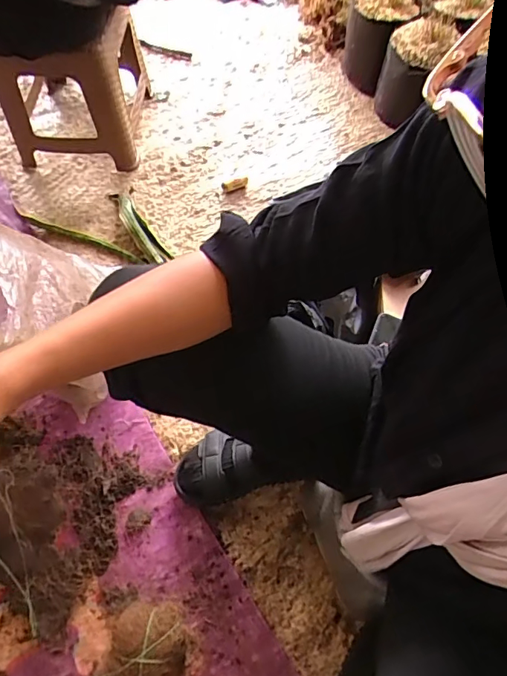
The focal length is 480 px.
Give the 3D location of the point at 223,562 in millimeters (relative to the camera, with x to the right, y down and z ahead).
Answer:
(-44, 327, 693)

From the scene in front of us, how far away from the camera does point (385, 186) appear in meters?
0.293

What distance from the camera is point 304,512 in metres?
0.716

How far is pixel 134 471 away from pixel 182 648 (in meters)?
0.252

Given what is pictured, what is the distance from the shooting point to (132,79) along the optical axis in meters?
1.097

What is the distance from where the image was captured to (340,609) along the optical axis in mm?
667

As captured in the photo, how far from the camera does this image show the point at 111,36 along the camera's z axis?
2.755 feet

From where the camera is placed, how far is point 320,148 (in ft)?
3.451

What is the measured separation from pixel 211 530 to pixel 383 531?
345 millimetres

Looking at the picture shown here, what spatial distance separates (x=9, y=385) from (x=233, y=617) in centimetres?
52.0

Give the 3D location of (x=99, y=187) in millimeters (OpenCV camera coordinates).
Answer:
(-317, -311, 983)

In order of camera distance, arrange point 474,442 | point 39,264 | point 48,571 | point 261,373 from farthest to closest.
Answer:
point 48,571, point 39,264, point 261,373, point 474,442

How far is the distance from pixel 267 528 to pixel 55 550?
313mm

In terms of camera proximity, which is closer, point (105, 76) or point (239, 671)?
point (239, 671)

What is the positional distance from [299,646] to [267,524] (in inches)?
6.35

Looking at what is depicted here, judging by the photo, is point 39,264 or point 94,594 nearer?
point 39,264

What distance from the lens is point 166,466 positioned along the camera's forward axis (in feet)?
2.483

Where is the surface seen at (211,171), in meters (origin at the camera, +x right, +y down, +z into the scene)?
(-0.089, -0.351, 1.006)

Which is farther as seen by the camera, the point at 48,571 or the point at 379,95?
the point at 379,95

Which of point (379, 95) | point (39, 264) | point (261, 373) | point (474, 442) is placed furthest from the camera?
point (379, 95)

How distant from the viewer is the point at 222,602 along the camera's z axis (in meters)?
0.665

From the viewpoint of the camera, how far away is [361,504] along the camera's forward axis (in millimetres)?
495

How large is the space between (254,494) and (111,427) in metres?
0.258
